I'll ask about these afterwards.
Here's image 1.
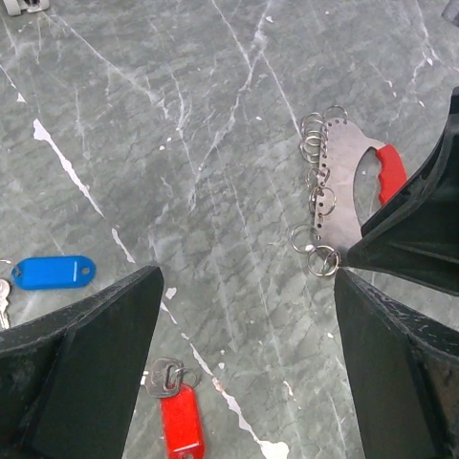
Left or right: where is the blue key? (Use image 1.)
left
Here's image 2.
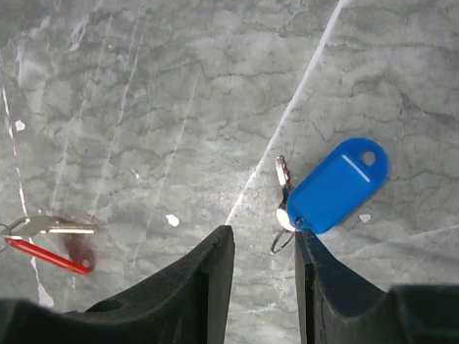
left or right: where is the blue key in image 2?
right
